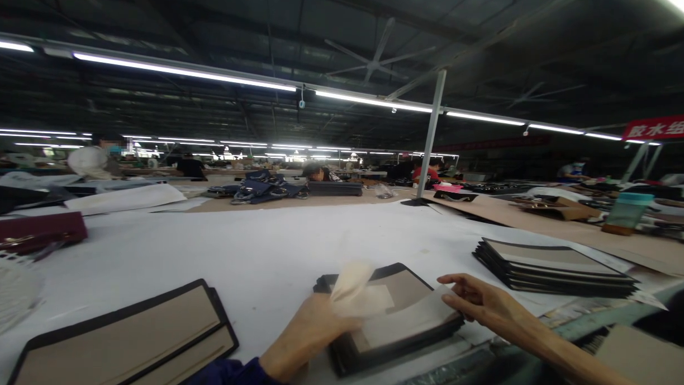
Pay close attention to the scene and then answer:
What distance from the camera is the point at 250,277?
14.78 inches

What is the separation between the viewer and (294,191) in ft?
4.343

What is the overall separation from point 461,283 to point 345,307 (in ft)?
0.629

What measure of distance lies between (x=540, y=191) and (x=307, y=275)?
222.5 centimetres

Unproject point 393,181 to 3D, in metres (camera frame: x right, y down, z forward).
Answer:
(0.710, -0.203, 2.414)

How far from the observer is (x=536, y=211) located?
94.9cm

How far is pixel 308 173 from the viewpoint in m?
1.824

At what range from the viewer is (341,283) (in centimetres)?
24.7

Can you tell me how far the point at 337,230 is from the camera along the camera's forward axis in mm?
691

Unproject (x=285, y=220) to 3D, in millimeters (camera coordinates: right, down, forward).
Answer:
(-264, 170, 800)

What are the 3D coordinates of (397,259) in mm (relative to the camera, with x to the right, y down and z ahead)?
(157, 250, 488)

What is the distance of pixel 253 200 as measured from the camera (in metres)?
1.108

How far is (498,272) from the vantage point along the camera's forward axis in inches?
16.06

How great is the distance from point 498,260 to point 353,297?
0.405 m

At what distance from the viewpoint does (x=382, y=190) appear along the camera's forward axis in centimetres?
147.8

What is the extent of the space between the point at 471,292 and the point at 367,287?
0.556ft
